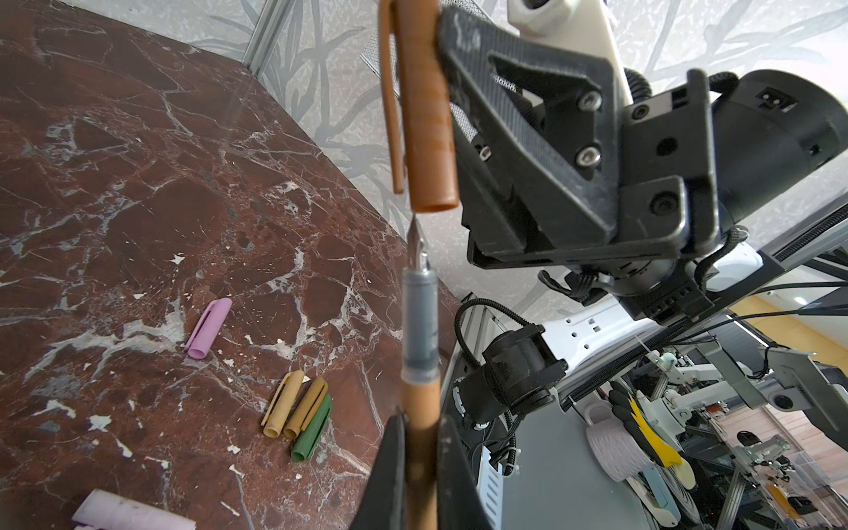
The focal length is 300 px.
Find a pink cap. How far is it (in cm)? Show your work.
Position in the image: (207, 328)
Endpoints: (192, 357), (223, 297)
Size in pixels = √((223 - 192)² + (357 - 297)²) = 68 px
Real size ≈ 5.6 cm
Depth = focal length · real size / size in pixels = 300 · 5.6 / 68 = 24.7 cm
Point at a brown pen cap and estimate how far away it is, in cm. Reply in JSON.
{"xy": [407, 19], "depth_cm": 7.4}
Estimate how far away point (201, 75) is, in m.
0.512
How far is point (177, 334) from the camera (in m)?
0.251
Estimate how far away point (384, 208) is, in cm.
73.0
